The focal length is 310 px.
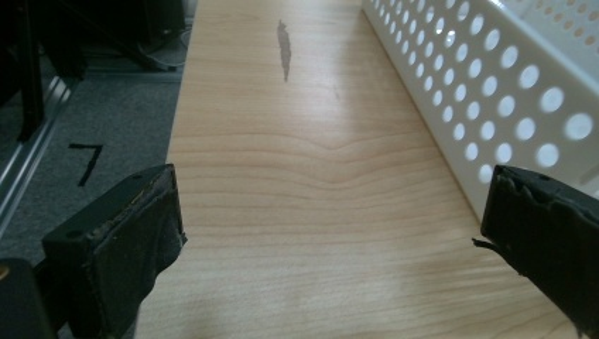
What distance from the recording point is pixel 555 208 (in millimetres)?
68

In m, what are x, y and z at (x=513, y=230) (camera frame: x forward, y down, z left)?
(0.080, 0.016, -0.056)

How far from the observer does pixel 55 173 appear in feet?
2.91

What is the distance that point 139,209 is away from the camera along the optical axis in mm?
68

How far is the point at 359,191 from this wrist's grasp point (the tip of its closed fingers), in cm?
5.6

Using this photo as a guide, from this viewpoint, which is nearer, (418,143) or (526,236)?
(526,236)

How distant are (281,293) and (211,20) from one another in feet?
0.77

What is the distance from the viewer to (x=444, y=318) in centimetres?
12.8

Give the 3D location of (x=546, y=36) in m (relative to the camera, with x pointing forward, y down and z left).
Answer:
(0.317, -0.139, -0.257)

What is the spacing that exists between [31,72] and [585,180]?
48.27 inches

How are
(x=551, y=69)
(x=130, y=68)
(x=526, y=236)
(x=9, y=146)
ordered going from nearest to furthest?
(x=526, y=236), (x=551, y=69), (x=9, y=146), (x=130, y=68)

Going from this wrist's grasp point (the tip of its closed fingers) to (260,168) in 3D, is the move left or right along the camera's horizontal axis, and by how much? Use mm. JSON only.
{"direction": "left", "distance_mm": 31}

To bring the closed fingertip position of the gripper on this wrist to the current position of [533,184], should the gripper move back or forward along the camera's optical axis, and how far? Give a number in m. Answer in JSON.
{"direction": "back", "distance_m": 0.039}

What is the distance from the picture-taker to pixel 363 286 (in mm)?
132

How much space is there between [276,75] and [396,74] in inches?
3.80

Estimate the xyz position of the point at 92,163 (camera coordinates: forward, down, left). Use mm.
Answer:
(928, -20, 631)

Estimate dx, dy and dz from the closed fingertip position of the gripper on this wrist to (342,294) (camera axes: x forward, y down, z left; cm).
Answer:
(1.5, 4.5, -0.8)

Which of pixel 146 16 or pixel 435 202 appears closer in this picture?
pixel 435 202

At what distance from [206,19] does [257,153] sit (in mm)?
160

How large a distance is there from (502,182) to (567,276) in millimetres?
25

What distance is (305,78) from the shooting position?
22.4 cm

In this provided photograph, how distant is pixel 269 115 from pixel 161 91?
44.92 inches

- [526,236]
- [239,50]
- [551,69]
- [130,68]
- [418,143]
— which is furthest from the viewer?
[130,68]

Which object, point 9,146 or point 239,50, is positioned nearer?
point 239,50

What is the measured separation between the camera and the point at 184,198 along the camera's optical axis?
0.15m

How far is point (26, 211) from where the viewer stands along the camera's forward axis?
80.7cm

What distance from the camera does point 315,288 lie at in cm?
12.9
